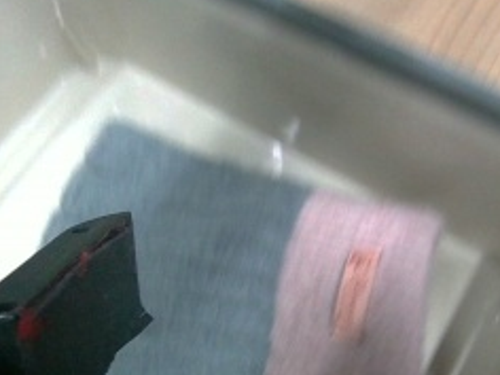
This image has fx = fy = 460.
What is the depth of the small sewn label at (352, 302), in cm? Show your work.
True size: about 3.2 cm
Edge pixels: (344, 340), (364, 247)
Size in pixels = sqrt((364 - 344)^2 + (340 - 247)^2) = 95 px
Distance = focal length * true size / size in pixels = 460 * 3.2 / 95 = 15.5 cm
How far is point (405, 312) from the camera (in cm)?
15.1
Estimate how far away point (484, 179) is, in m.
0.154
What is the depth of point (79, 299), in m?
0.073
